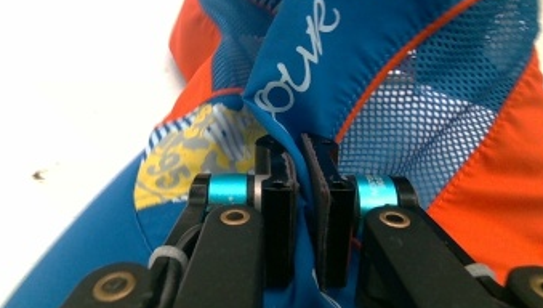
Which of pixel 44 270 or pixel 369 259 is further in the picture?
pixel 44 270

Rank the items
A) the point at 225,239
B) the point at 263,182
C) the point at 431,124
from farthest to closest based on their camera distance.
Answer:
the point at 431,124 → the point at 263,182 → the point at 225,239

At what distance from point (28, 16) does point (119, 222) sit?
6.76 inches

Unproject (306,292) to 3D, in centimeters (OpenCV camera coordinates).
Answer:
(0.9, 3.4, 8.6)

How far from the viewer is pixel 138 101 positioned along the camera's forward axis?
0.187m

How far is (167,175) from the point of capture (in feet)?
0.436

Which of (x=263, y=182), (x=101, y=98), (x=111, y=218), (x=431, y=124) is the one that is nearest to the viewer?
(x=263, y=182)

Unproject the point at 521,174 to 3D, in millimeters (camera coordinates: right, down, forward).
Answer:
(121, 10, 173)

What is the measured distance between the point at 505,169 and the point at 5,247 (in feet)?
0.754

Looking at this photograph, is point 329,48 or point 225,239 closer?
point 225,239

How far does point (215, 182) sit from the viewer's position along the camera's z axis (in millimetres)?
86

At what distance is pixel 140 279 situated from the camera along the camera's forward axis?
5.6 cm

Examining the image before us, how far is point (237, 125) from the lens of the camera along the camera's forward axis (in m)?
0.132

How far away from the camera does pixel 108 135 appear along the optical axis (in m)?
0.174

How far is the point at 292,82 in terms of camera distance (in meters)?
0.106

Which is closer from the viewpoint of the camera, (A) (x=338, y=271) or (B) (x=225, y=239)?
(B) (x=225, y=239)

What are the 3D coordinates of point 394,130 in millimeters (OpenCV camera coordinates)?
(53, -10, 152)

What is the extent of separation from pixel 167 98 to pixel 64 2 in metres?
0.112

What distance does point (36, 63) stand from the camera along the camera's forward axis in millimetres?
194

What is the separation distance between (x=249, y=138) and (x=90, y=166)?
86 millimetres

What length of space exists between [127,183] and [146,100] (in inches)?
2.49

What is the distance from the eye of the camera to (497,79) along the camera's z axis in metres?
0.164

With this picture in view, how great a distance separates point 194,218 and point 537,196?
0.553ft
